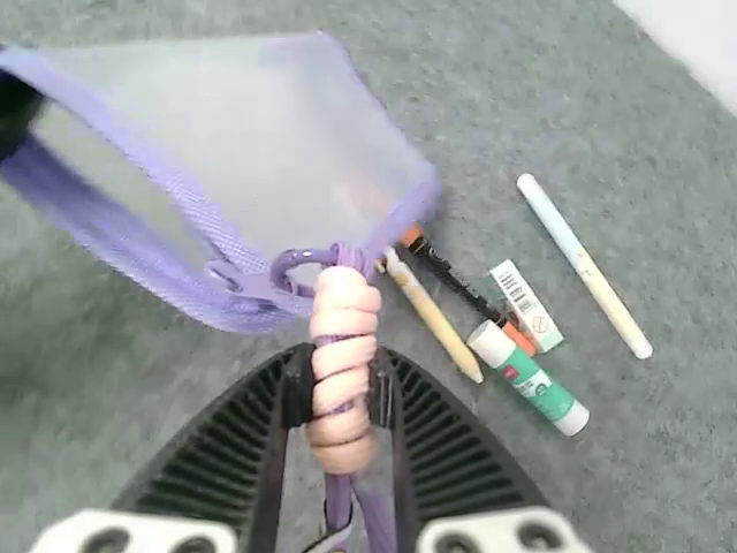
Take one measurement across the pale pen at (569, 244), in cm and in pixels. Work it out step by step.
Actual size ≈ 14.3 cm
Edge pixels: (521, 175), (648, 357)
Size in the image = √((648 − 521)² + (357 − 175)²) = 222 px
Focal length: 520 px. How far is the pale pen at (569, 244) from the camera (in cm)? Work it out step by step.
Depth = focal length × actual size / size in the image = 520 × 14.3 / 222 = 33.5 cm
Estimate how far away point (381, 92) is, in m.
0.35
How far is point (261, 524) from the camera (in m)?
0.08
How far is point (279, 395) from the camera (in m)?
0.11
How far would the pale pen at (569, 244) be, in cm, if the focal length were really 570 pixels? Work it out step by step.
Depth = focal length × actual size / size in the image = 570 × 14.3 / 222 = 36.7 cm
